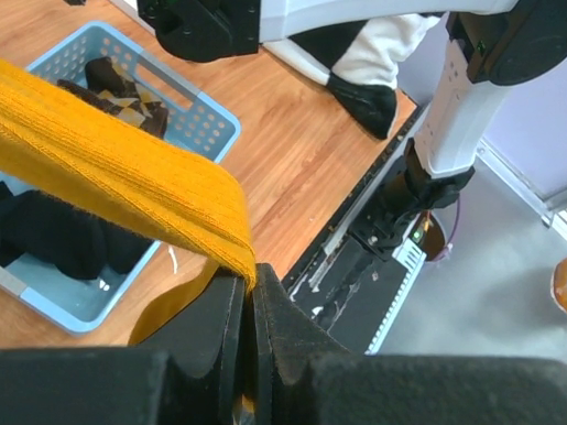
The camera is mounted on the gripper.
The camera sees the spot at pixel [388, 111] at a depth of 77.0 centimetres.
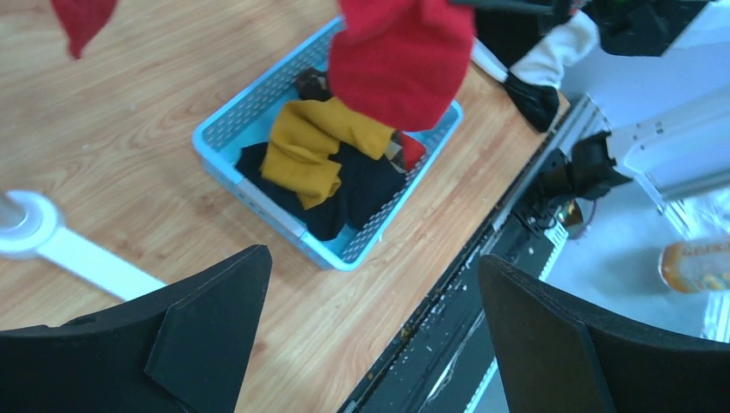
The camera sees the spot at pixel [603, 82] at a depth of 79.9 centimetres.
